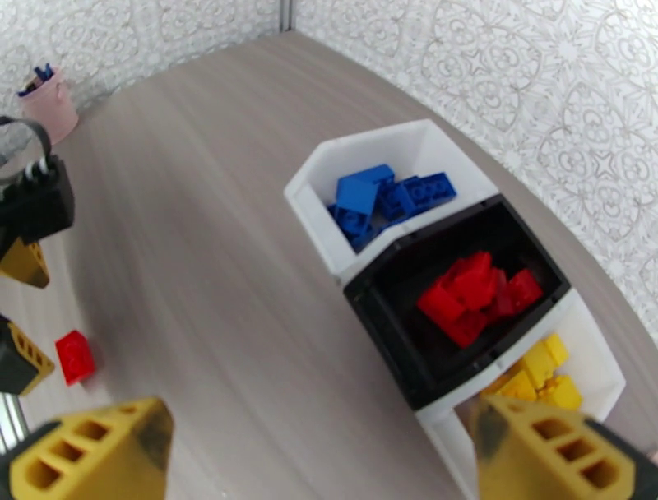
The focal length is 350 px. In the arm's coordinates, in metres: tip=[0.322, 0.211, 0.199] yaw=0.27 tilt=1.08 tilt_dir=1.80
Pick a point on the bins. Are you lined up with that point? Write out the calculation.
Bins: at (317, 185)
Going straight down, the gripper lands at: (310, 446)
Offset right in the image ≈ 0.002 m
Offset up in the image ≈ 0.243 m
Image right, in the arm's axes = (cos(yaw), sin(yaw)) = (cos(0.27), sin(0.27)) = (0.964, 0.267)
Image up, in the arm's axes = (-sin(yaw), cos(yaw)) = (-0.267, 0.964)
Move = offset right × image right + offset up × image up = 0.002 × (0.964, 0.267) + 0.243 × (-0.267, 0.964) = (-0.063, 0.235) m
Target = tip + move = (0.322, 0.211) + (-0.063, 0.235) = (0.259, 0.446) m
Length of the move = √((-0.063)² + 0.235²) = 0.243 m
Lined up (within 0.02 m)? 0.243 ≥ 0.02, so no
